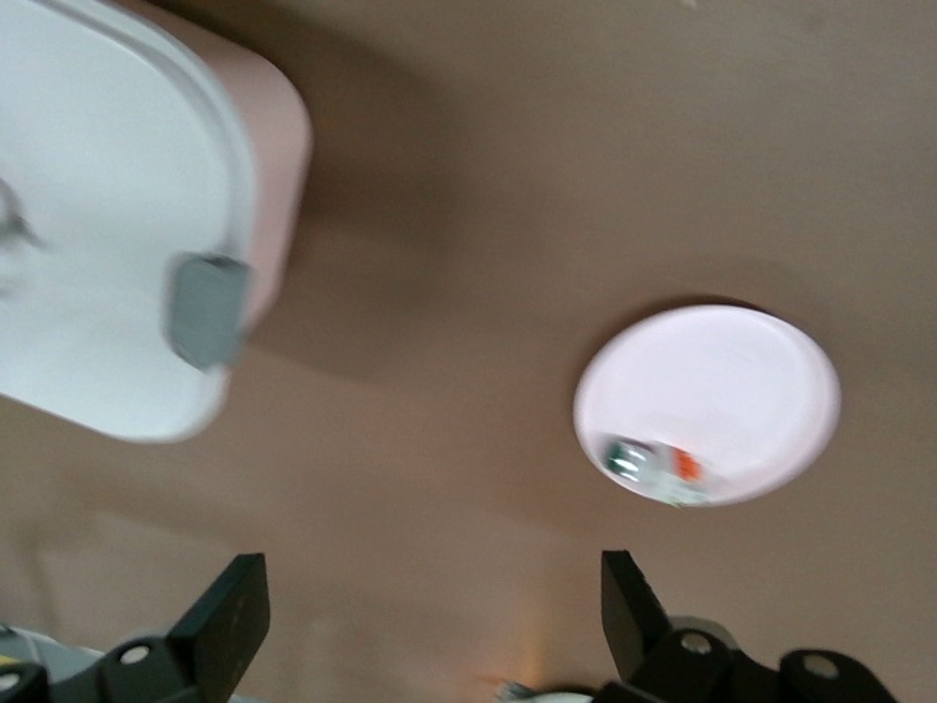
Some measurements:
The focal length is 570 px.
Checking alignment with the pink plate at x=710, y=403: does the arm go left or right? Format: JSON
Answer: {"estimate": "right"}
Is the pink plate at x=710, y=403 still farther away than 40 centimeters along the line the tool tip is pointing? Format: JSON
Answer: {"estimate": false}
